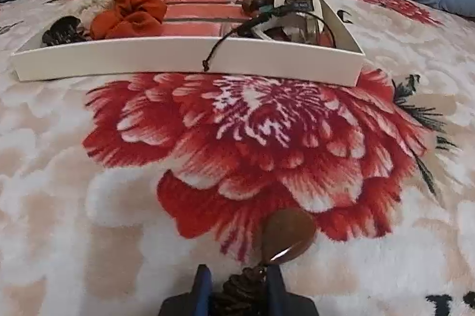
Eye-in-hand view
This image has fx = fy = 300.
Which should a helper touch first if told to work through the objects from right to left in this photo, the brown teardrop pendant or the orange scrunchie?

the brown teardrop pendant

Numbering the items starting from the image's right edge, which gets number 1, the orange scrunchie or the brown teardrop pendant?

the brown teardrop pendant

